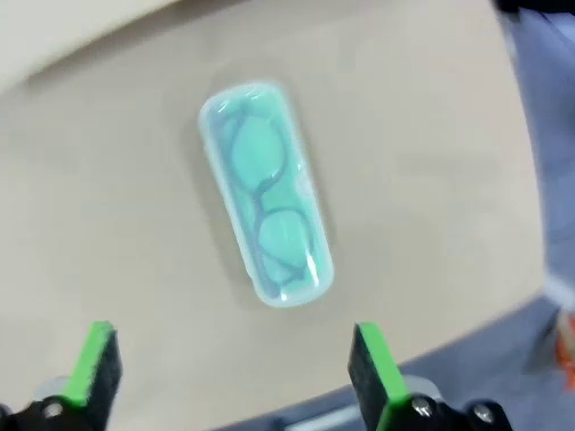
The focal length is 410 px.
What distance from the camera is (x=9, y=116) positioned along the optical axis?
258mm

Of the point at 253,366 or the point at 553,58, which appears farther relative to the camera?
the point at 553,58

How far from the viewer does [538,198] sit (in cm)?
35.1

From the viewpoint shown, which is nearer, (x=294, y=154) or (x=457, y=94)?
(x=294, y=154)

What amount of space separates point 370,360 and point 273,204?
17.8 centimetres

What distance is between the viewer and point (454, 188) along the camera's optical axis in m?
0.33

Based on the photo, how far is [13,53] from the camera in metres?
0.21

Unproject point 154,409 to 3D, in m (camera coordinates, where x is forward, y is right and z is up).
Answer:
(0.338, -0.121, -0.179)

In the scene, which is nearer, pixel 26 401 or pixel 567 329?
pixel 26 401

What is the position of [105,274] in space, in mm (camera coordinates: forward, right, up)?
(300, -142, -46)

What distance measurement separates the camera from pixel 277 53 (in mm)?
283

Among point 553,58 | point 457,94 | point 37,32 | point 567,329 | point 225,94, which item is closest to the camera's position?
point 37,32

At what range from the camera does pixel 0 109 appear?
25.5cm

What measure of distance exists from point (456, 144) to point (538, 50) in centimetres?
132.4

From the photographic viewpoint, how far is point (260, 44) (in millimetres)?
279

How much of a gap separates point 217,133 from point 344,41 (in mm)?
118

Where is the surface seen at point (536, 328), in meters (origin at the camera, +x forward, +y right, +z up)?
(1.540, 1.098, -0.483)

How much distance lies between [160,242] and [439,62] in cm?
26.2

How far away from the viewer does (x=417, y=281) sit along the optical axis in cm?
34.7

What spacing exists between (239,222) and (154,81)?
0.12 meters

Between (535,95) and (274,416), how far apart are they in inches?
59.45

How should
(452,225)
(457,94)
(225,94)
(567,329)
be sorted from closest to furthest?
(225,94) → (457,94) → (452,225) → (567,329)

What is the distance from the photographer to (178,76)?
275 millimetres
